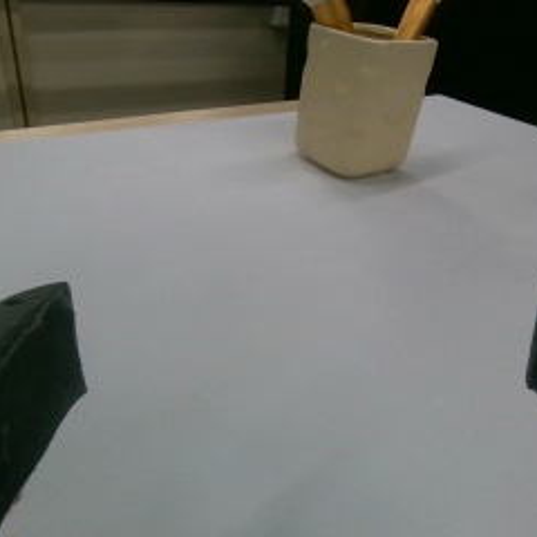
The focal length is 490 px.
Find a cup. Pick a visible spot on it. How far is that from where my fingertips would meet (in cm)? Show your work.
Where the fingertips would meet: pixel (297, 301), depth: about 11.4 cm
Cup: pixel (365, 74), depth: about 35.6 cm
Forward = object depth - fingertip depth = 35.6 - 11.4 = 24.2 cm
Right of the fingertips: about 7.1 cm
Down from the fingertips: about -15.0 cm
Straight-line distance = sqrt(forward^2 + right^2 + down^2) = sqrt(24.2^2 + 7.1^2 + (-15.0)^2) = 29.3 cm
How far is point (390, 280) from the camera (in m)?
0.287
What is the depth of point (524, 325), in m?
0.262
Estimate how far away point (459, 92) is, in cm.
106.5
